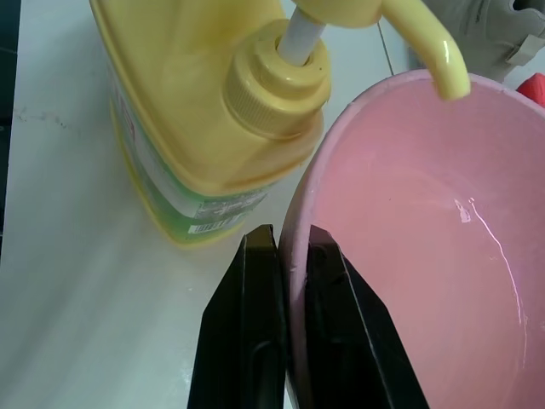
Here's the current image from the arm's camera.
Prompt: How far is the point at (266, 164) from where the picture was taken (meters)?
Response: 0.125 m

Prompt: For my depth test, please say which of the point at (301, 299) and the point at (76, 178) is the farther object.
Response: The point at (76, 178)

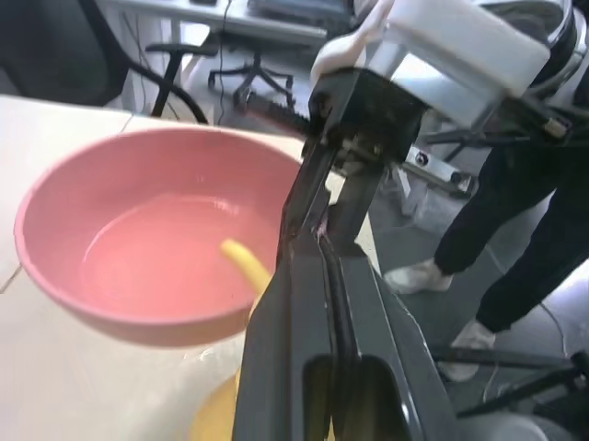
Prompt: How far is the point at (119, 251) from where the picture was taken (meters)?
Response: 0.213 m

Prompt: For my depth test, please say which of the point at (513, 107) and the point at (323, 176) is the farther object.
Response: The point at (323, 176)

